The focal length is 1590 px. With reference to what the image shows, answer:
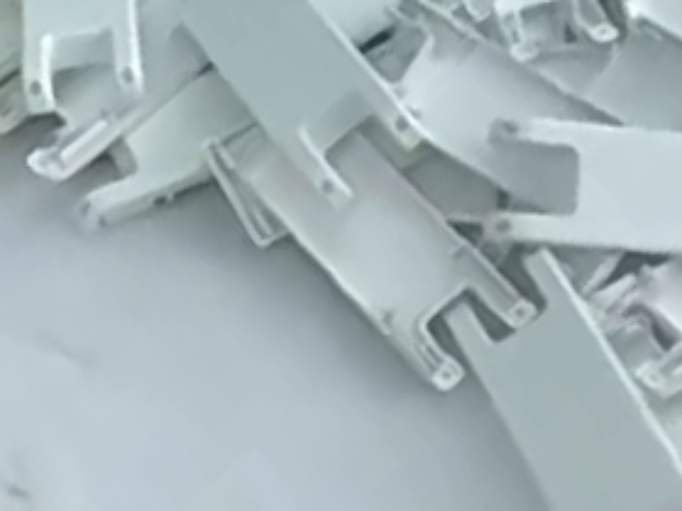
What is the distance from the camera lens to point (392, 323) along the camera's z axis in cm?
49.4

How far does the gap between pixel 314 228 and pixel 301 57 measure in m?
0.055

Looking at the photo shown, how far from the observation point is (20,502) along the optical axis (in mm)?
466

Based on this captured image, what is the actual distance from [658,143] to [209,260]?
0.146 m

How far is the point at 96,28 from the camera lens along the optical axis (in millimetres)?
518

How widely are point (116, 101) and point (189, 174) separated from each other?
0.034 m

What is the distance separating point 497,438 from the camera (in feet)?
1.570

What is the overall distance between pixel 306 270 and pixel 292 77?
61 mm

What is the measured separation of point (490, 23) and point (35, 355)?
0.181m

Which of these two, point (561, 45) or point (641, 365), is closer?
point (641, 365)

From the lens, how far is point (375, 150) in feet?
1.665

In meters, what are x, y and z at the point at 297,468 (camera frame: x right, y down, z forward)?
(-0.013, 0.064, 0.481)

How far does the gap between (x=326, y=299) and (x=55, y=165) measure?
9.6cm

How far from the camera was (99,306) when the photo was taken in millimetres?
503

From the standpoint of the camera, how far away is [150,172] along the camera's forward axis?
515 mm

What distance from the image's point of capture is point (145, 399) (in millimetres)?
491

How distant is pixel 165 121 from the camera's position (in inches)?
20.37

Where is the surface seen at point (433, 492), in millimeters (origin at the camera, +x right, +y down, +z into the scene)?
(28, 71, 477)

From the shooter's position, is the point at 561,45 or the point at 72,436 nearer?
the point at 72,436

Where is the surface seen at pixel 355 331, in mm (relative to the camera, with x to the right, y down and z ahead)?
(5, 24, 498)

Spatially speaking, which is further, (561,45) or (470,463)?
(561,45)
